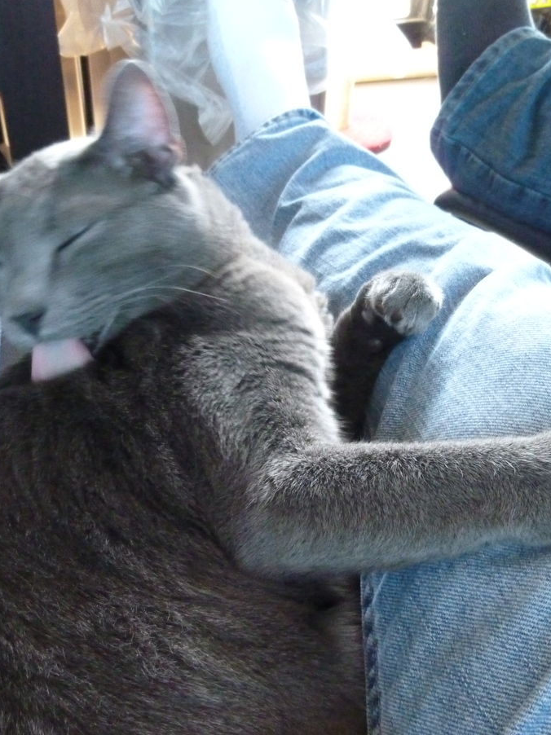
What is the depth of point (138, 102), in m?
0.397
